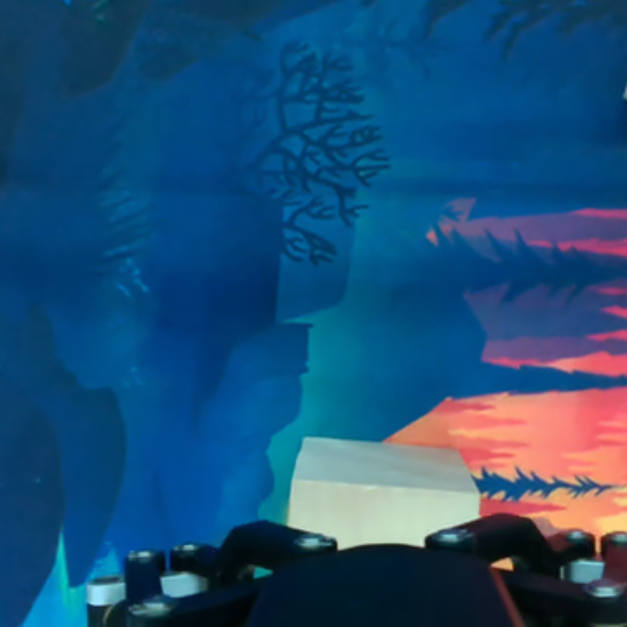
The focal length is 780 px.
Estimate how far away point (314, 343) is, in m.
0.30
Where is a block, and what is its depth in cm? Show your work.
Position in the image: (377, 493)
Opposite edges: (292, 489), (479, 505)
Size in pixels = sqrt((479 - 292)^2 + (505 - 489)^2) = 188 px
Physical size: about 5.8 cm
Distance = focal length * physical size / size in pixels = 780 * 5.8 / 188 = 24.1 cm
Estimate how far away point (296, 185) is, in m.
0.29
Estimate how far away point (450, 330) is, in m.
0.30
